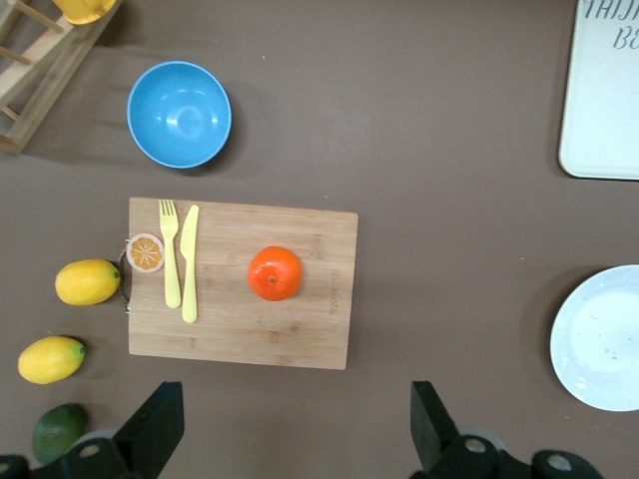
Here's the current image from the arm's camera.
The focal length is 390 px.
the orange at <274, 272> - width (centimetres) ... 7
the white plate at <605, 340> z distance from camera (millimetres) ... 591
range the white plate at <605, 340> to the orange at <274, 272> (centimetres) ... 52
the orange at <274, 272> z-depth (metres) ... 0.51
